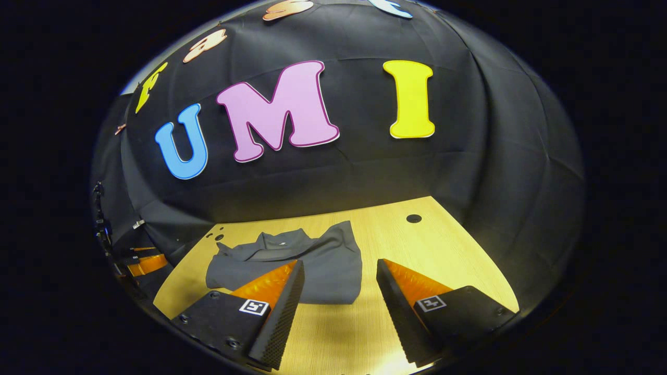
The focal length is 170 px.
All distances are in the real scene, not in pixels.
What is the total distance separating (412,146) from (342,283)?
19.72 inches

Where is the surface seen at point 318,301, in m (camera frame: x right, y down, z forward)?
(-0.036, 0.275, 0.294)

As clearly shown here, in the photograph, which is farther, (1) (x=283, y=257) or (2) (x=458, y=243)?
(1) (x=283, y=257)

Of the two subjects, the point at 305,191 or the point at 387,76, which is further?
the point at 305,191

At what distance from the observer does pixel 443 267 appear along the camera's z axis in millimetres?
306

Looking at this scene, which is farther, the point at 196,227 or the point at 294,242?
the point at 196,227

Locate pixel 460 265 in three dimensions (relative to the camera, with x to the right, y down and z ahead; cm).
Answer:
(31.3, 20.6, 28.8)

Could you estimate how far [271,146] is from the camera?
1.541 ft

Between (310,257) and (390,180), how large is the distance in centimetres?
39.6

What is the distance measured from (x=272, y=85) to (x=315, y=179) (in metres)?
0.375

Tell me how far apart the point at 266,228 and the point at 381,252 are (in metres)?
0.468

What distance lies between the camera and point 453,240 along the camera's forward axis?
37.5 centimetres

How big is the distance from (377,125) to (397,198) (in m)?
0.333

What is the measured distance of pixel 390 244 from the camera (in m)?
0.445

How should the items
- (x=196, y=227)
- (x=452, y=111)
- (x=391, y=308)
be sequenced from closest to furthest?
(x=391, y=308)
(x=452, y=111)
(x=196, y=227)

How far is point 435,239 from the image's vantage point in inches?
15.94

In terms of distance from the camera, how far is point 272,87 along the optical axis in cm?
36.3

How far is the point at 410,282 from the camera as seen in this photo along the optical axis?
0.312ft

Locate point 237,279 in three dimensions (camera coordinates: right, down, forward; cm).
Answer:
(-28.9, 29.5, 37.0)

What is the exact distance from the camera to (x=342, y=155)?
0.508m

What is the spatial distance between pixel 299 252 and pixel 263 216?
294 mm

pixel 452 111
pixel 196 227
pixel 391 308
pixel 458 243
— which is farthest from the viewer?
pixel 196 227

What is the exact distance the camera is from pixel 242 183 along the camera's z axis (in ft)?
1.822
